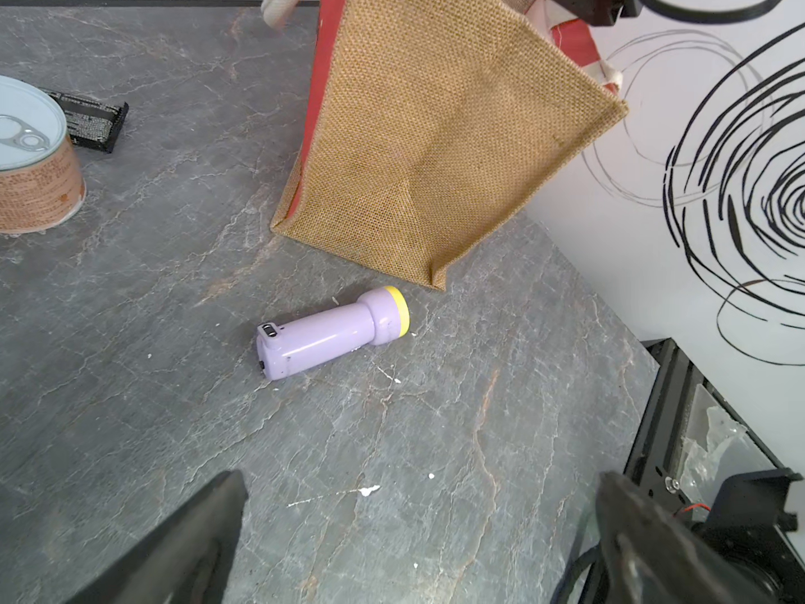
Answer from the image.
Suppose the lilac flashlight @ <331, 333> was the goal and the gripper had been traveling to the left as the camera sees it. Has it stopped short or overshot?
Stopped short

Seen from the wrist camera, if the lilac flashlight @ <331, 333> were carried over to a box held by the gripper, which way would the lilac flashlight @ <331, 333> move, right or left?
Right

